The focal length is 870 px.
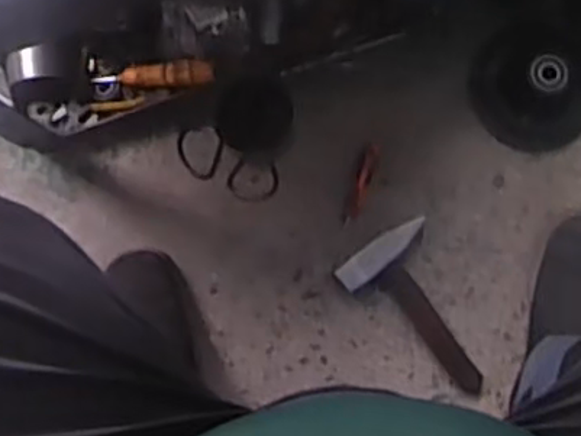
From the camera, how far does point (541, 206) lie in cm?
99.3

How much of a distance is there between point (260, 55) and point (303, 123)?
0.10m

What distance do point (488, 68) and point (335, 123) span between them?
188mm

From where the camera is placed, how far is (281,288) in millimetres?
996

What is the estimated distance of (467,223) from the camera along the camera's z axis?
100.1cm

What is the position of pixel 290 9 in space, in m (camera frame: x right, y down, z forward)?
(0.000, -0.236, 0.963)

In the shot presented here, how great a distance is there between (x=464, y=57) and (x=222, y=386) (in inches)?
18.29

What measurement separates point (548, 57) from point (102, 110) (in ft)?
1.67

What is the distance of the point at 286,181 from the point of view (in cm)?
98.8

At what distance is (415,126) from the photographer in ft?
3.26

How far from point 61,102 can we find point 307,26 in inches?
11.55

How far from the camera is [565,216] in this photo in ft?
3.23

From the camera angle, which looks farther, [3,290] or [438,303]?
[438,303]

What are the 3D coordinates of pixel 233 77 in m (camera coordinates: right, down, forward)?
(-0.059, -0.149, 0.909)

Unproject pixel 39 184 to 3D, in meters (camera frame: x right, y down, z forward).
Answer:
(-0.290, -0.040, 1.007)

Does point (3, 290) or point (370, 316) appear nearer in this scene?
point (3, 290)

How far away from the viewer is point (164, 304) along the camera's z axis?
95.4cm

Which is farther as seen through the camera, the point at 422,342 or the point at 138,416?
the point at 422,342

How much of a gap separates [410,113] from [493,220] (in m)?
0.16

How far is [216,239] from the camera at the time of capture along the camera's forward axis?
3.276 ft

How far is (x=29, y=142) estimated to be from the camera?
94.4 centimetres
